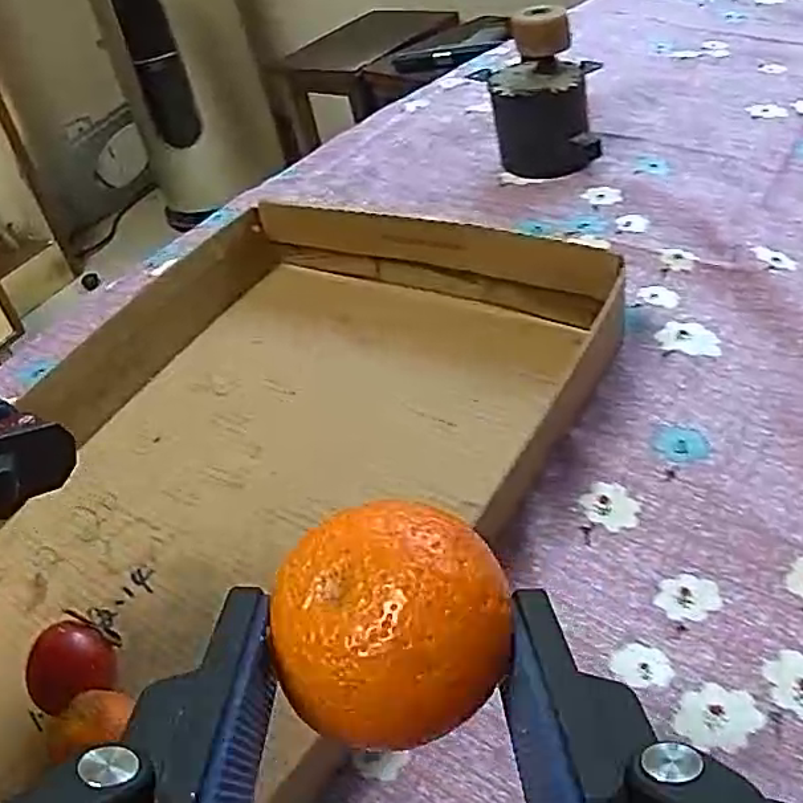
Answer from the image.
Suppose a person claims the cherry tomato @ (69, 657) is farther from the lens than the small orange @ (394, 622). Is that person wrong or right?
Right.
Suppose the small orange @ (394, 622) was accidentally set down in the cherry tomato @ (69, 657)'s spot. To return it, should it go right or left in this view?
Right.
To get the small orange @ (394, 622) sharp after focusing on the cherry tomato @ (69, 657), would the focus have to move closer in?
Yes.
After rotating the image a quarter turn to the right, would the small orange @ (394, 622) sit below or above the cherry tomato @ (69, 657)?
Below.
